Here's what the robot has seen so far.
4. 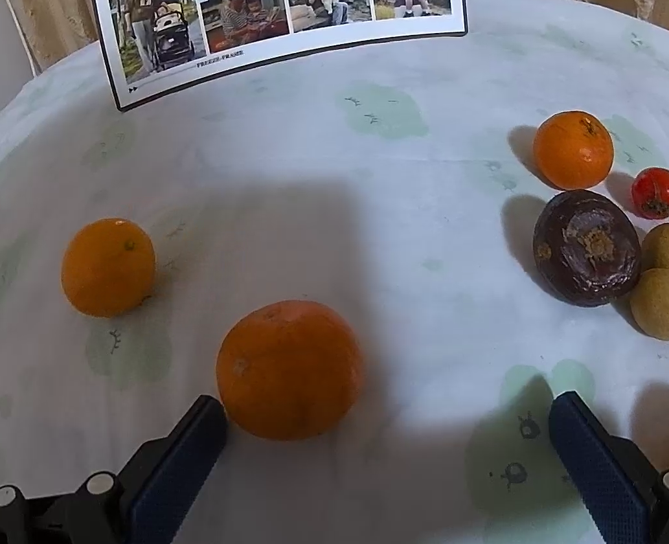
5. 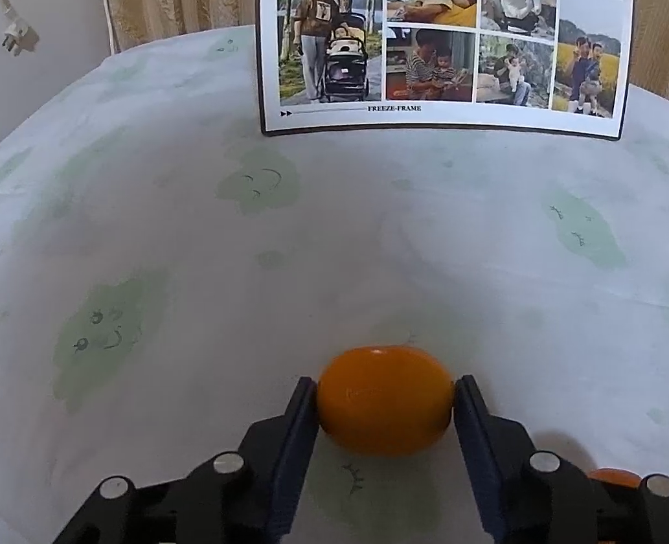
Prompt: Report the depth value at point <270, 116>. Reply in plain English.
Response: From the viewpoint of this photo, point <270, 116> is 0.248 meters away.

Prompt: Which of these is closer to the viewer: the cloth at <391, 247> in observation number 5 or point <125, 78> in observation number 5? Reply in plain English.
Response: Of the cloth at <391, 247> in observation number 5 and point <125, 78> in observation number 5, the lower depth value goes to the cloth at <391, 247> in observation number 5.

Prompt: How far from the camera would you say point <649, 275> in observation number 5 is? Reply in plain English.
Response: The camera sees point <649, 275> in observation number 5 at a depth of 0.168 meters.

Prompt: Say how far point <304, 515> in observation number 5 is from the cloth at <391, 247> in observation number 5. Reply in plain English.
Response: Going straight from point <304, 515> in observation number 5 to the cloth at <391, 247> in observation number 5 covers 0.121 meters.

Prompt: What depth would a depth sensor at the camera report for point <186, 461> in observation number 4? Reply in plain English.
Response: The range from the camera to point <186, 461> in observation number 4 is 0.086 meters.

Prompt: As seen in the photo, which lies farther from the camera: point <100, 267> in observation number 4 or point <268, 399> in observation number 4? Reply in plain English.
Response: Of point <100, 267> in observation number 4 and point <268, 399> in observation number 4, the more distant from the viewpoint is point <100, 267> in observation number 4.

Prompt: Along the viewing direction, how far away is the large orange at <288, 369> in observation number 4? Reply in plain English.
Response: Along the camera's viewing axis, the large orange at <288, 369> in observation number 4 is 0.091 meters out.

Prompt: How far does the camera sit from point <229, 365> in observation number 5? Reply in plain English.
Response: From where the picture was taken, point <229, 365> in observation number 5 is about 0.145 meters away.

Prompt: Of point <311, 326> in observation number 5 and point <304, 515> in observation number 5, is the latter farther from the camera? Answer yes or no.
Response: no

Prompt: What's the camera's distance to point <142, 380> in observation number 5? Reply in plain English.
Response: Point <142, 380> in observation number 5 lies at roughly 0.140 meters from the camera.

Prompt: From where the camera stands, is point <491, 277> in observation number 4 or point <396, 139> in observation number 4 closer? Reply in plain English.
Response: Weighing point <491, 277> in observation number 4 against point <396, 139> in observation number 4 for camera distance, the nearer is point <491, 277> in observation number 4.

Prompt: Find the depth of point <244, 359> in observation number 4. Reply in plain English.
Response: The estimated depth of point <244, 359> in observation number 4 from the camera is 0.093 meters.

